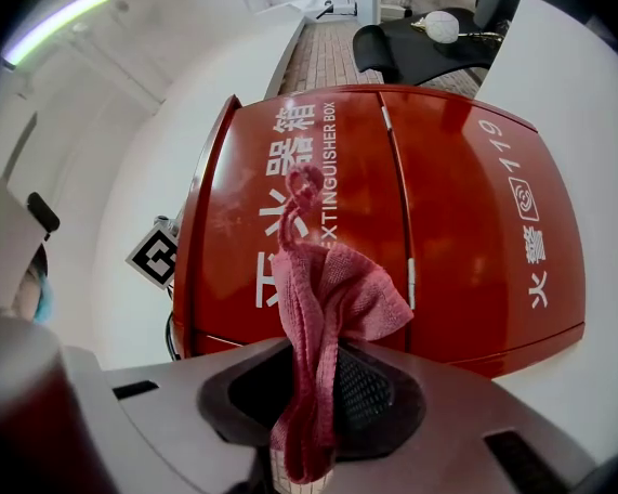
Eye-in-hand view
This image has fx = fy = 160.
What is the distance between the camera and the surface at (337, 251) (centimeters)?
Approx. 9.9 cm
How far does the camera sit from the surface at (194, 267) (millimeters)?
Approx. 143 mm
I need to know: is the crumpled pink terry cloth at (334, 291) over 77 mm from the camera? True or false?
True
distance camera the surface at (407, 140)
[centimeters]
Approx. 12.7 cm
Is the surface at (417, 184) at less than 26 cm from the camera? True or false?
True
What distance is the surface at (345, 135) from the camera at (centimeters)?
Approx. 13.9 cm
